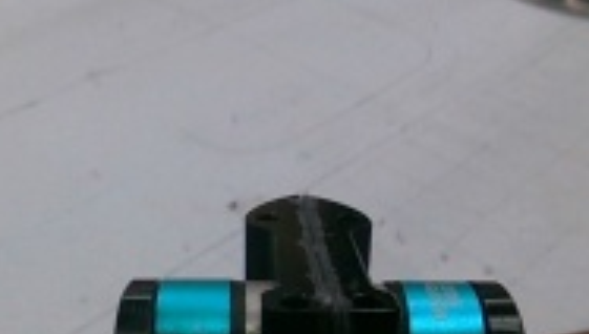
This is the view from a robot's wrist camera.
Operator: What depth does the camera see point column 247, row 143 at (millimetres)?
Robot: 281 millimetres
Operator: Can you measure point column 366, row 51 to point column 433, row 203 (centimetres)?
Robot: 11.8 centimetres
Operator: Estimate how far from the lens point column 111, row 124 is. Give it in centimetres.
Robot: 28.9 centimetres
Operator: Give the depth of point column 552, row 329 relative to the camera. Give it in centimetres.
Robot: 20.8 centimetres
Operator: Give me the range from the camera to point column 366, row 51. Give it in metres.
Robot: 0.349 metres
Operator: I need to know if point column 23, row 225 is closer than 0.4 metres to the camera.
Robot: yes
